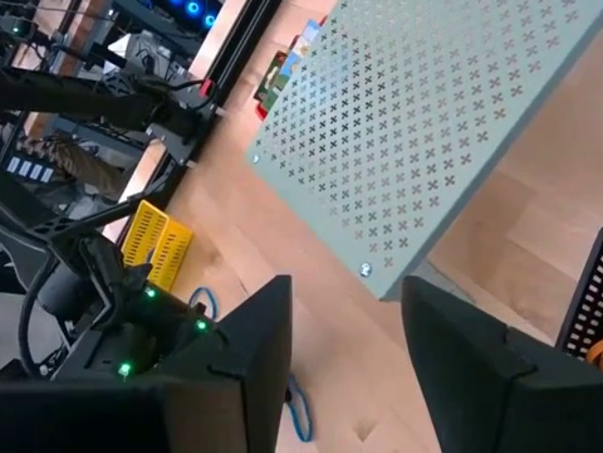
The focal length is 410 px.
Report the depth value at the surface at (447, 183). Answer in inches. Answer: 9.7 in
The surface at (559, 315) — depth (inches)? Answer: 12.0 in
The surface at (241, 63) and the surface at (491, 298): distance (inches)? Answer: 22.1 in
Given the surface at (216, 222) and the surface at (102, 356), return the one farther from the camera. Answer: the surface at (216, 222)
